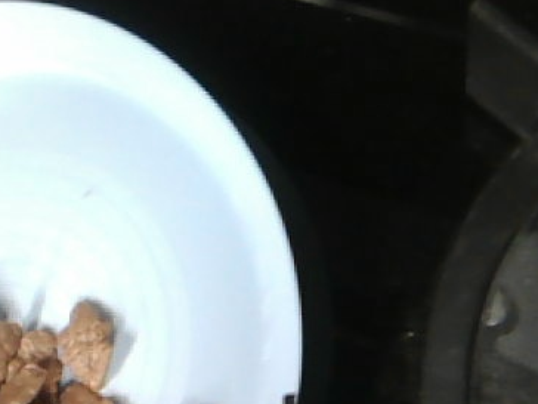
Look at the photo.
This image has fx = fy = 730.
<question>Width across the meat near (x=84, y=342), please.</question>
<answer>Approximately 0.6 inches.</answer>
<question>Give me a length estimate for the meat near (x=84, y=342).</question>
<answer>Approximately 0.9 inches.</answer>
<question>Could you tell me how far apart the plate near (x=9, y=153) and the meat near (x=84, y=342) really are?</question>
<answer>Approximately 2.5 inches.</answer>
